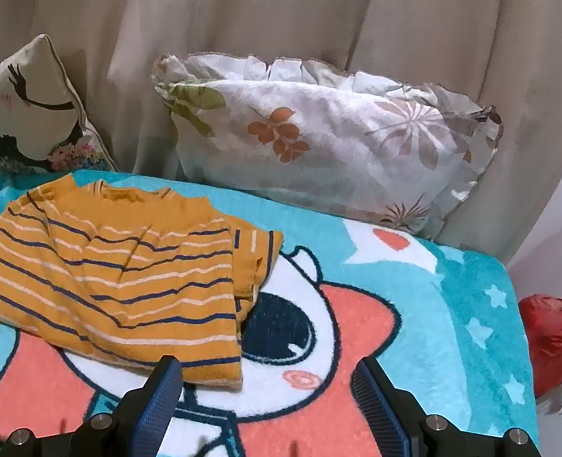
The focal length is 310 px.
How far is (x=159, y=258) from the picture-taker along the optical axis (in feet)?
1.06

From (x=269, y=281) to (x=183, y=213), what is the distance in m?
0.14

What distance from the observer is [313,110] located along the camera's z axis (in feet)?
1.21

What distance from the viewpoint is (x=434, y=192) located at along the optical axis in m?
0.43

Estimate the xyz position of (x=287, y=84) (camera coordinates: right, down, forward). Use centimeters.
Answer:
(1.0, -18.8, 36.6)

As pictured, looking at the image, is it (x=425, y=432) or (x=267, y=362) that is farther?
(x=267, y=362)

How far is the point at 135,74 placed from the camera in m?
0.39

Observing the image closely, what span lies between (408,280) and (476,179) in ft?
0.64

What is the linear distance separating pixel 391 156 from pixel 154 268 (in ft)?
1.08

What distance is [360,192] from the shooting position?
0.44 m

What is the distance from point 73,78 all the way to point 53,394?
455mm

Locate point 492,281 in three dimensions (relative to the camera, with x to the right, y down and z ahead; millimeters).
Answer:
(384, 77, 449)

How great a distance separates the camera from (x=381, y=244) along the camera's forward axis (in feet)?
1.46

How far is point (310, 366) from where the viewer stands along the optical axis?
0.29 m

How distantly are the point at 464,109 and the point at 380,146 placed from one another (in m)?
0.14

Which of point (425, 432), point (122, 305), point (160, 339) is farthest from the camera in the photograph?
point (122, 305)

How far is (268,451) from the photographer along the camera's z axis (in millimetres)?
223

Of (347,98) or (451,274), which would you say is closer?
(347,98)

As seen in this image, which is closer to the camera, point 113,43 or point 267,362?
point 267,362

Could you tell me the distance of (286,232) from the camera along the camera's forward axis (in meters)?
0.43

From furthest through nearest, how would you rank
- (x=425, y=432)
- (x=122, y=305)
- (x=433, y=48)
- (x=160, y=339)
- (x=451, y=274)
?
(x=451, y=274) > (x=433, y=48) > (x=122, y=305) > (x=160, y=339) > (x=425, y=432)

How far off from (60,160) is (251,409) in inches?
19.73

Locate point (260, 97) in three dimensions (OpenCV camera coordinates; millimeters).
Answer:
(-25, -168, 364)
